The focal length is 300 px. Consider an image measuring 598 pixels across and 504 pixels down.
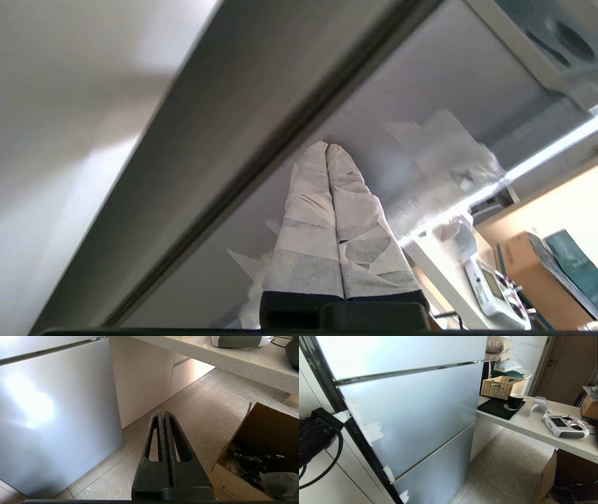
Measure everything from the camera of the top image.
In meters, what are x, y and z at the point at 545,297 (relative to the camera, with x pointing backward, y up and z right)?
(-0.840, -0.352, 0.688)

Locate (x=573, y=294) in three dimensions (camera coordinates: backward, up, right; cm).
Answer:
(-80.7, -33.0, 73.6)

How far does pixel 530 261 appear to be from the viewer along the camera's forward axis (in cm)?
84.5

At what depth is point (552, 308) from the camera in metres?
0.84

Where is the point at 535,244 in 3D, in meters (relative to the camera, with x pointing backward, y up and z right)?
(-0.900, -0.217, 0.708)

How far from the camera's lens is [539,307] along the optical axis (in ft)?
2.81

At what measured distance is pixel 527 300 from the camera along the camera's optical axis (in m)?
0.87

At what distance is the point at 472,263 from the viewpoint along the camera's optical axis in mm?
775

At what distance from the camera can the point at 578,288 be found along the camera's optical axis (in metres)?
0.84

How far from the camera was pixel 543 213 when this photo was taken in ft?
4.84

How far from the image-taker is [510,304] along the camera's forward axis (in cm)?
73.8

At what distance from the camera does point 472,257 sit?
2.585 ft
